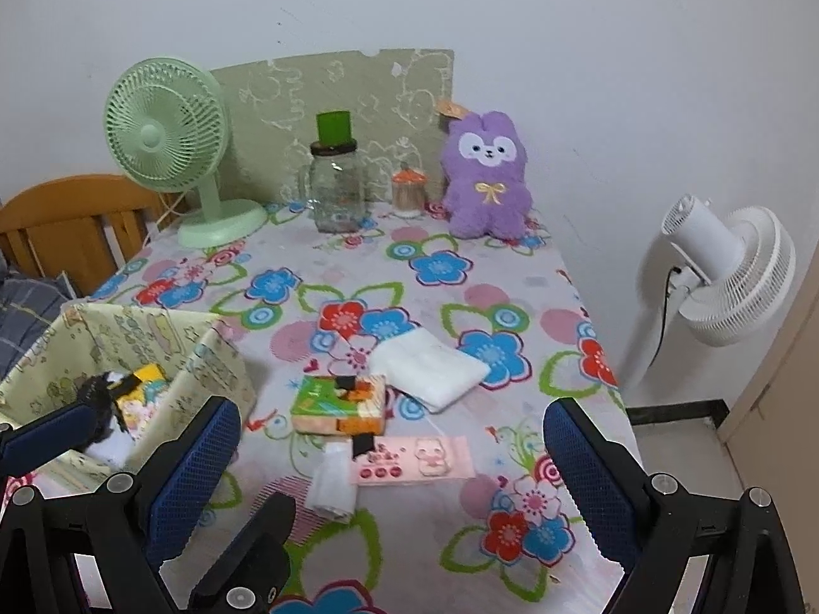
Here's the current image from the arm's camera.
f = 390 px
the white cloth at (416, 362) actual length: 87 millimetres
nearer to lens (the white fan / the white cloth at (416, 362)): the white cloth
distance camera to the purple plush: 550 millimetres
